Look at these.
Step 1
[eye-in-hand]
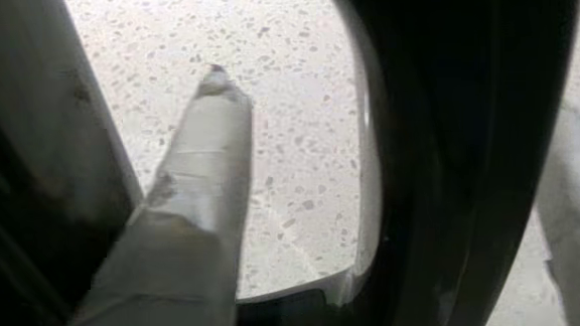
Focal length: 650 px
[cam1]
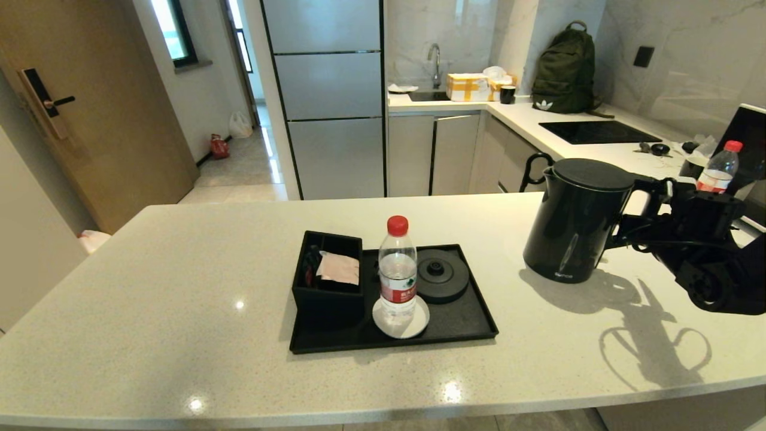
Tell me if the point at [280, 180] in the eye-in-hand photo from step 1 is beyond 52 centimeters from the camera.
No
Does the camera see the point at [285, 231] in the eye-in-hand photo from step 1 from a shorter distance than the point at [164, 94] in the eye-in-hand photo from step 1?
Yes
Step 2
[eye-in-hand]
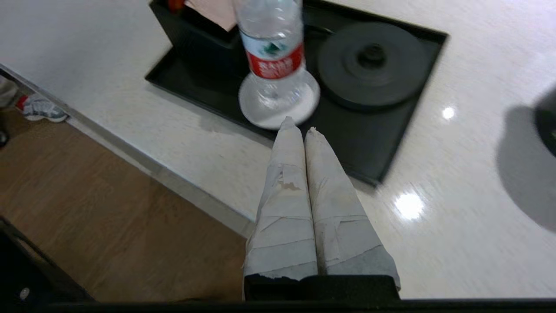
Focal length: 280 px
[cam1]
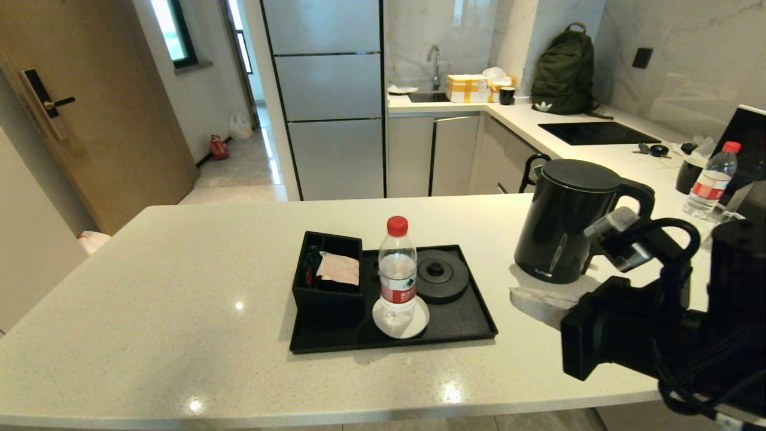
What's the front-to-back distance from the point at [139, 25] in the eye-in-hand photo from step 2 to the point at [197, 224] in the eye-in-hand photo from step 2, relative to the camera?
67.5 centimeters
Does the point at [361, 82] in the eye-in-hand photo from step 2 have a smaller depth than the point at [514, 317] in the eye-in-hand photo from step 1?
No
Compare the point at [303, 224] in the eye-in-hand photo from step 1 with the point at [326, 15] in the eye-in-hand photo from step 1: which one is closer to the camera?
The point at [303, 224] in the eye-in-hand photo from step 1
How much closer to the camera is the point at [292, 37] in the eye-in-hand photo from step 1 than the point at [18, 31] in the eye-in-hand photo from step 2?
20.8 centimeters
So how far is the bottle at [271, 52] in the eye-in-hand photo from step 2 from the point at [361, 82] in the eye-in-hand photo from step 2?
13.5 centimeters
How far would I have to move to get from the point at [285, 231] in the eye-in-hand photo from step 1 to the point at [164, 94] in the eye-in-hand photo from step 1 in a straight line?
8.5 centimeters
